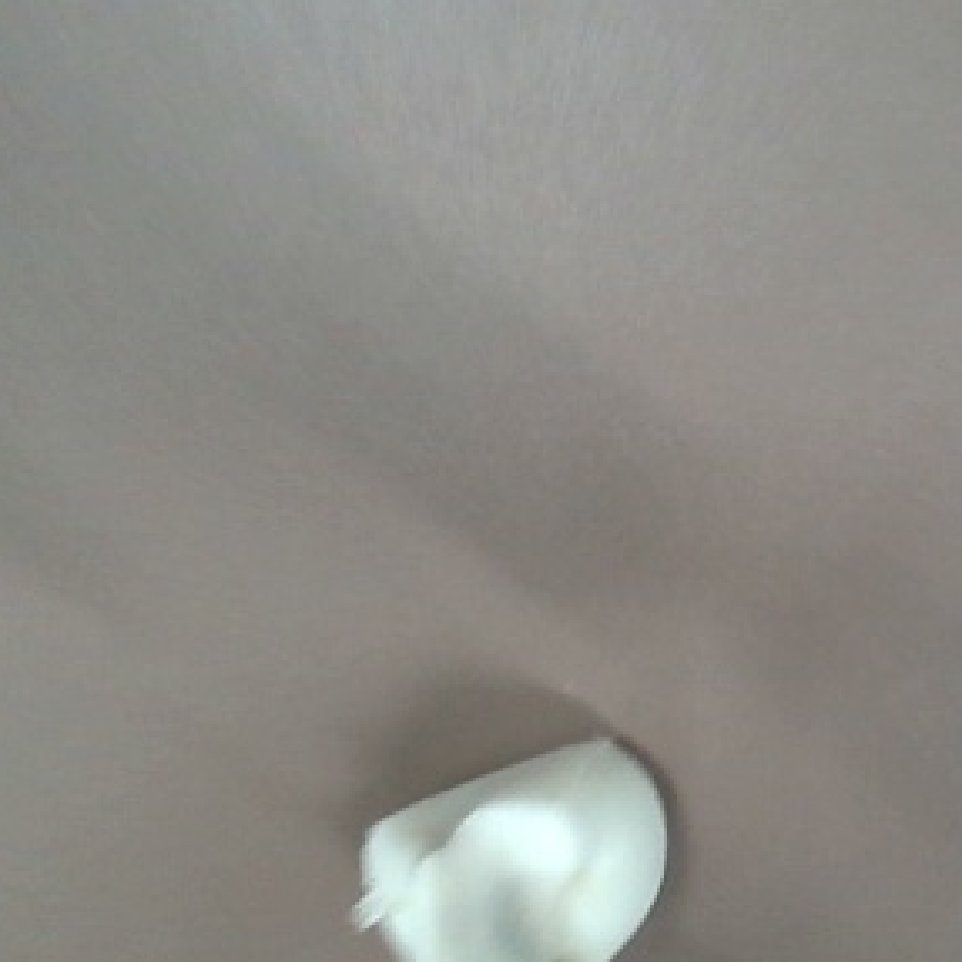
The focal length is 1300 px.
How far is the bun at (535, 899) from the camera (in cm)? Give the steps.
Actual size ≈ 5.7 cm
Edge pixels: (396, 957), (669, 845)
Size in pixels = √((669 − 396)² + (957 − 845)²) = 295 px
Distance from the camera = focal length × actual size / size in pixels = 1300 × 5.7 / 295 = 25.1 cm
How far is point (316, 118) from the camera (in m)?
0.233
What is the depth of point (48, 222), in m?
0.242
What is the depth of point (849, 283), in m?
0.233
